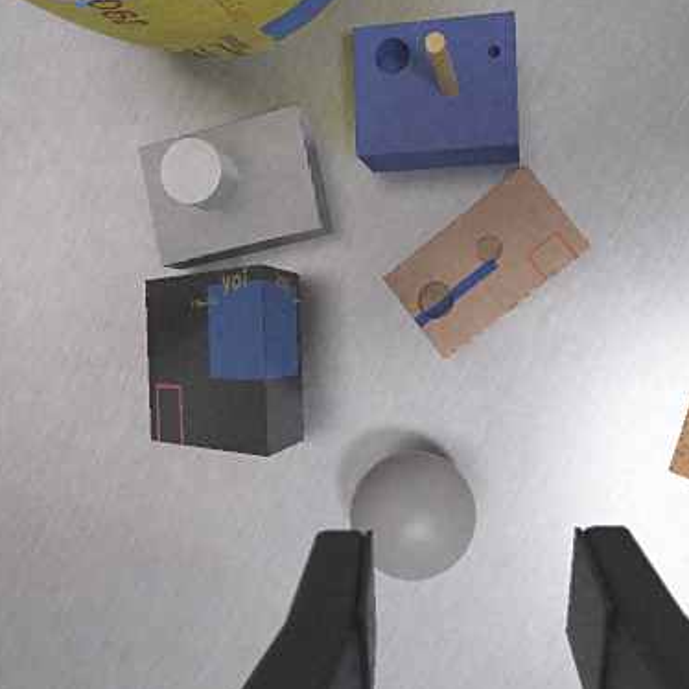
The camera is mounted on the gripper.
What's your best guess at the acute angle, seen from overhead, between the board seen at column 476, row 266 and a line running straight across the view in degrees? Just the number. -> 38
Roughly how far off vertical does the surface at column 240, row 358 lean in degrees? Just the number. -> 60
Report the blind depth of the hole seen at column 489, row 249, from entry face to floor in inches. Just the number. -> 0.2
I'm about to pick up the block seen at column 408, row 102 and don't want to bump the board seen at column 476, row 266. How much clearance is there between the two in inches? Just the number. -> 0.2
